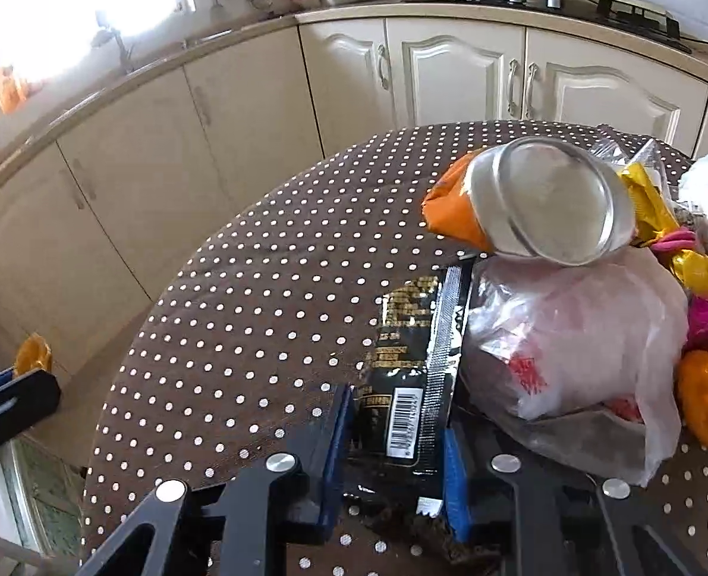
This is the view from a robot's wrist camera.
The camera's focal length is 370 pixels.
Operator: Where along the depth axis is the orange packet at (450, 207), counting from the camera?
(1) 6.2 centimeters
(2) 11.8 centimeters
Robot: (2)
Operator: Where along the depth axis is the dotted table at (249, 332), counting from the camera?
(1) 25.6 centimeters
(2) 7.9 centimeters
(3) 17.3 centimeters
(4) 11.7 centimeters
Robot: (3)
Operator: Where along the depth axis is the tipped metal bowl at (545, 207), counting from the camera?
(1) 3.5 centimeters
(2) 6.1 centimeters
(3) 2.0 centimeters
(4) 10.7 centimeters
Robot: (4)
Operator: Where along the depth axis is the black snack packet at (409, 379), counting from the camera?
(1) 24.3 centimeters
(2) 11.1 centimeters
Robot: (2)
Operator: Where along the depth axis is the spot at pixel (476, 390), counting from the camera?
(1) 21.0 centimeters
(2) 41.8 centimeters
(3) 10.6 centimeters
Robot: (3)
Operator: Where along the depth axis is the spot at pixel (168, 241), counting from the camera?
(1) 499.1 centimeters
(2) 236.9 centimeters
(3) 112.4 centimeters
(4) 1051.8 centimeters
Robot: (3)
